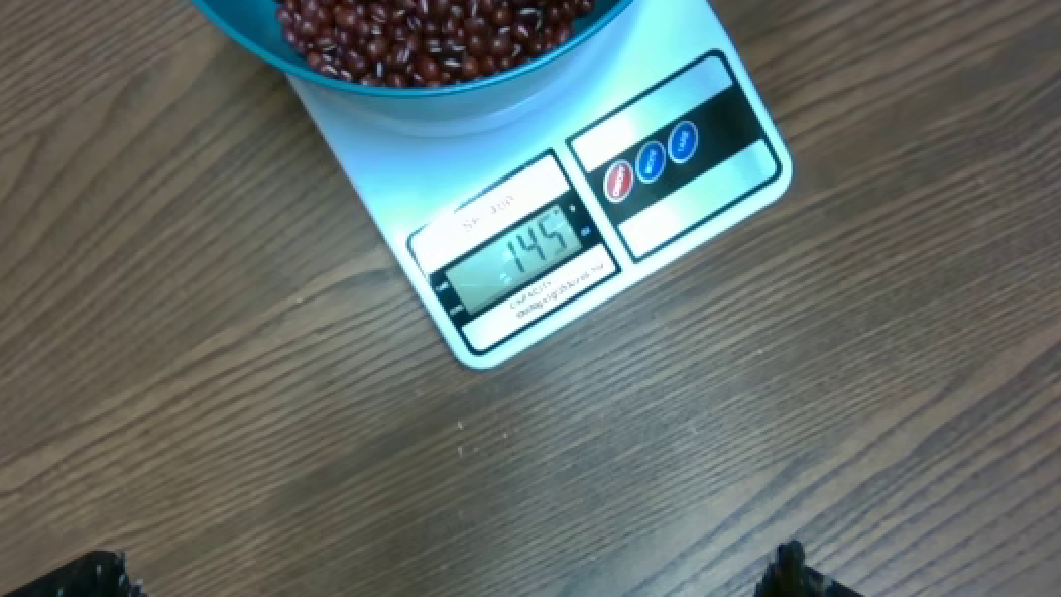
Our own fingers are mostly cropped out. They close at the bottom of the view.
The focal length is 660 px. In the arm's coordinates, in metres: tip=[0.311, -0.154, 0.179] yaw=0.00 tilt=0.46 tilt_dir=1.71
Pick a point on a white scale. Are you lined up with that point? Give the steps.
White scale: at (533, 212)
Spot straight below the gripper: (478, 437)
Offset right in the picture ~ 0.021 m
Offset up in the picture ~ 0.090 m
Picture right, in the arm's axes = (cos(yaw), sin(yaw)) = (cos(0.00), sin(0.00)) = (1.000, 0.000)
Picture up, in the arm's axes = (-sin(yaw), cos(yaw)) = (0.000, 1.000)
Move = offset right * picture right + offset up * picture up = 0.021 * (1.000, 0.000) + 0.090 * (0.000, 1.000) = (0.021, 0.090) m
New position = tip + move = (0.311, -0.154) + (0.021, 0.090) = (0.332, -0.064) m
Distance to move = sqrt(0.021**2 + 0.090**2) = 0.092 m
Lined up (within 0.02 m)? 0.092 >= 0.02, so no
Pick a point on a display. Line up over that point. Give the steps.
Display: at (511, 263)
Spot straight below the gripper: (478, 437)
Offset right in the picture ~ 0.013 m
Offset up in the picture ~ 0.071 m
Picture right, in the arm's axes = (cos(yaw), sin(yaw)) = (cos(0.00), sin(0.00)) = (1.000, 0.000)
Picture up, in the arm's axes = (-sin(yaw), cos(yaw)) = (0.000, 1.000)
Move = offset right * picture right + offset up * picture up = 0.013 * (1.000, 0.000) + 0.071 * (0.000, 1.000) = (0.013, 0.071) m
New position = tip + move = (0.311, -0.154) + (0.013, 0.071) = (0.324, -0.083) m
Distance to move = sqrt(0.013**2 + 0.071**2) = 0.072 m
Lined up already (within 0.02 m)? 0.072 >= 0.02, so no
